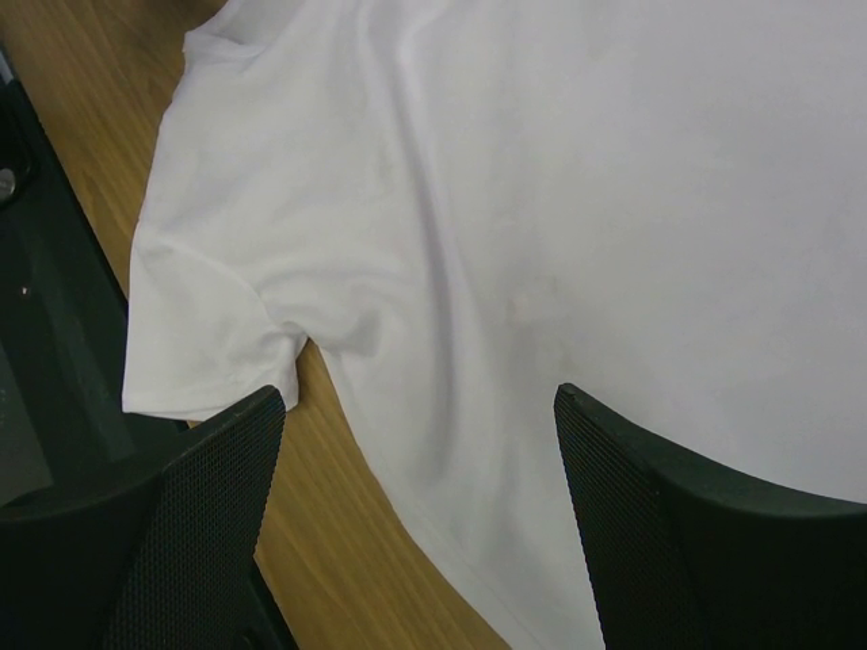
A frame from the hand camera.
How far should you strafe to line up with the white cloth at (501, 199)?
0.042 meters to the right
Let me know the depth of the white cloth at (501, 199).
about 0.287 meters
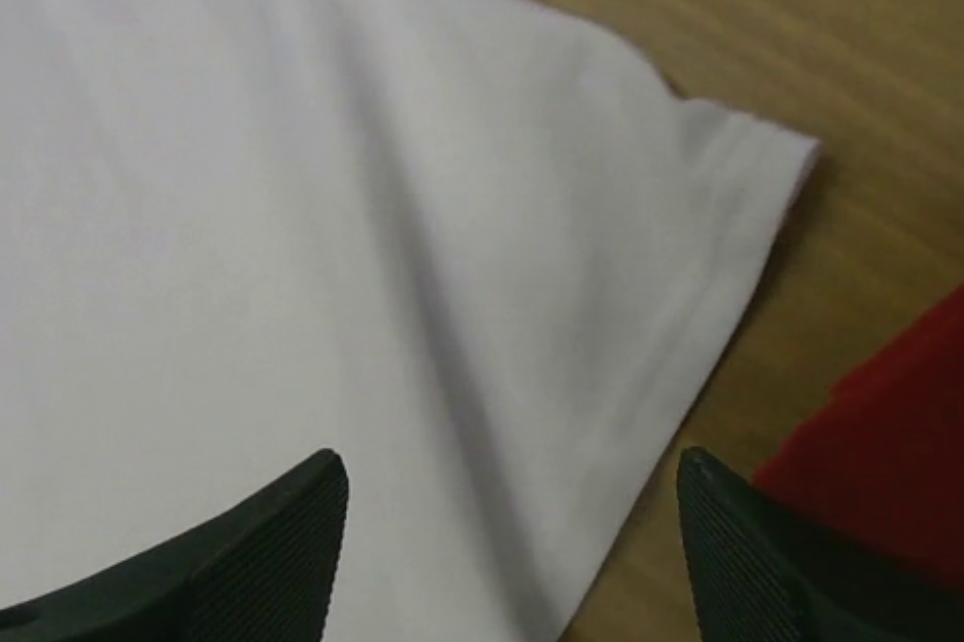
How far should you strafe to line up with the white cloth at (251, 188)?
0.083 meters to the left
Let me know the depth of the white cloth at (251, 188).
about 0.250 meters
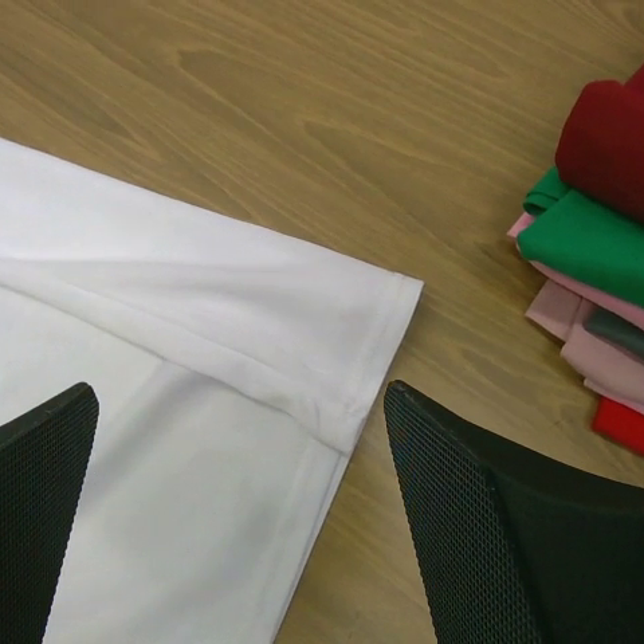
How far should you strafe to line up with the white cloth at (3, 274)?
0.159 meters to the left
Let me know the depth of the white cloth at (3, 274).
about 0.341 meters
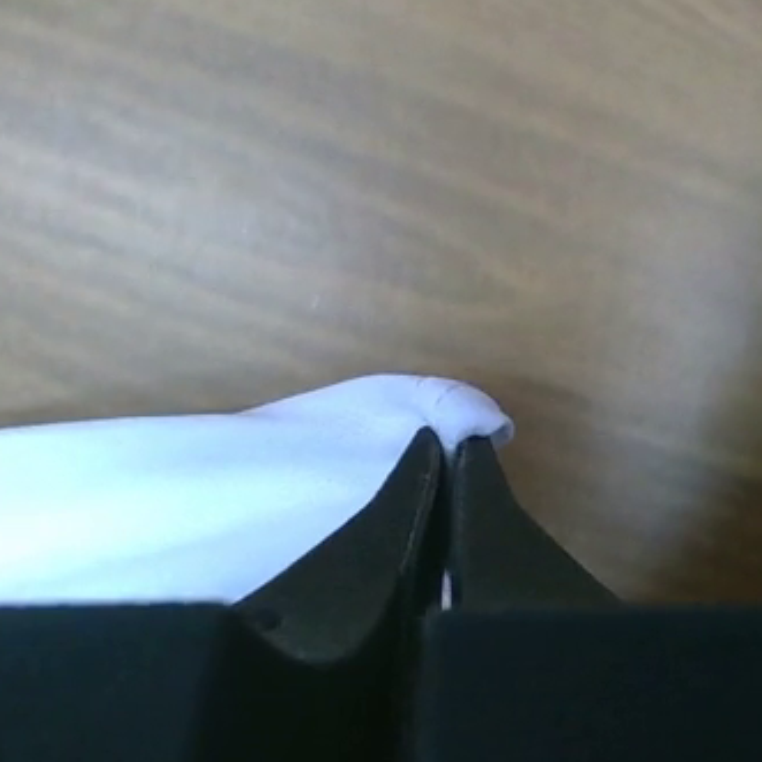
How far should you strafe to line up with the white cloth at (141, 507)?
0.064 meters to the left
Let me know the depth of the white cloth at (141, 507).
about 0.182 meters
